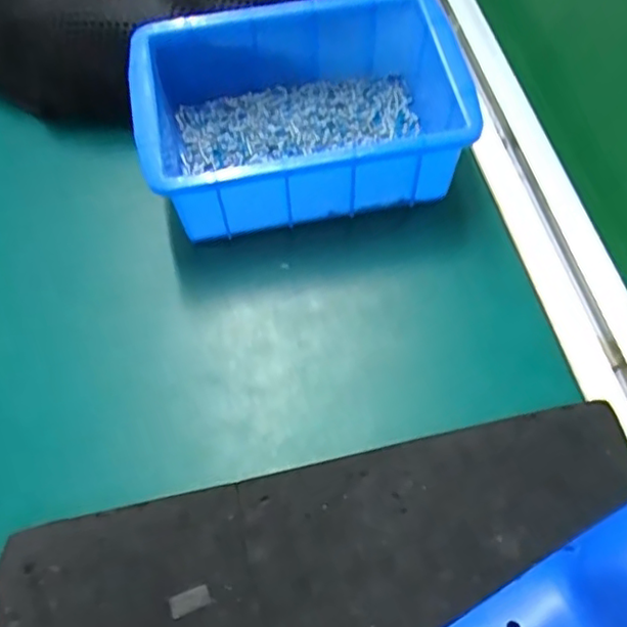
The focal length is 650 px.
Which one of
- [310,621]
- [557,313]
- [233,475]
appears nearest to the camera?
[310,621]

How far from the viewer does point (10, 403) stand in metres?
0.286

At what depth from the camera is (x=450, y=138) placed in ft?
0.928

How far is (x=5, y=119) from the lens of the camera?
13.99 inches

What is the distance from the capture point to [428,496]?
258 mm

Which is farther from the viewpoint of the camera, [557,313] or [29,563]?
[557,313]

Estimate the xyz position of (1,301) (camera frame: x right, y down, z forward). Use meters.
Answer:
(-0.149, -0.006, 0.316)

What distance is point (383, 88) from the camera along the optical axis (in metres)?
0.355

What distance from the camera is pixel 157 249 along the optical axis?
322 millimetres

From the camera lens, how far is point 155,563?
9.82 inches

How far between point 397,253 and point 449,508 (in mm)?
127

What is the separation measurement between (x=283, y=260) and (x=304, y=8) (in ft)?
0.400

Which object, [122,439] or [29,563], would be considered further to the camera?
[122,439]

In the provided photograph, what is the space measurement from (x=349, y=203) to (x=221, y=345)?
3.59 inches

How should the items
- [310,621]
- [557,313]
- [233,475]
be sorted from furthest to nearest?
[557,313] → [233,475] → [310,621]

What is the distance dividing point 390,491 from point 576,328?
4.77 inches

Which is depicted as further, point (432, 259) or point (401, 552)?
point (432, 259)

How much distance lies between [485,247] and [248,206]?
11.8 centimetres

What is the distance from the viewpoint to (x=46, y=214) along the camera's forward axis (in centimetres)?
33.6

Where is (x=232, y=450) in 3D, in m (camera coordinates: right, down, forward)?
(-0.034, 0.057, 0.273)

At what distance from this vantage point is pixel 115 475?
26.6 centimetres

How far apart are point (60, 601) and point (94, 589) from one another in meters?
0.012

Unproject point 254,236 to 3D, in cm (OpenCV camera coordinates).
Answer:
(-2.9, -3.8, 32.5)
